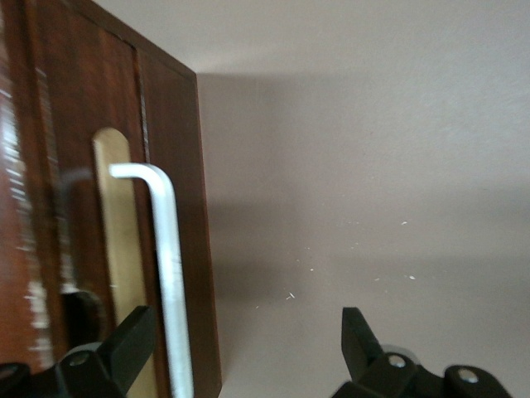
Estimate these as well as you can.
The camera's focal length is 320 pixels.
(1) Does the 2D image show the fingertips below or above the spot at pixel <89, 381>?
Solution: above
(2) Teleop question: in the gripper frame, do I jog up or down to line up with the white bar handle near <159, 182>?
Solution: up
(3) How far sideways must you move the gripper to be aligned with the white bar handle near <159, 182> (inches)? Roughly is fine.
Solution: 2 in to the left
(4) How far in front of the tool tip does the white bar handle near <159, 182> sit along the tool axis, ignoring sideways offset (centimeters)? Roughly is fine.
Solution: around 2 cm
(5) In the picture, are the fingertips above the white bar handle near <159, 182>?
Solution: no
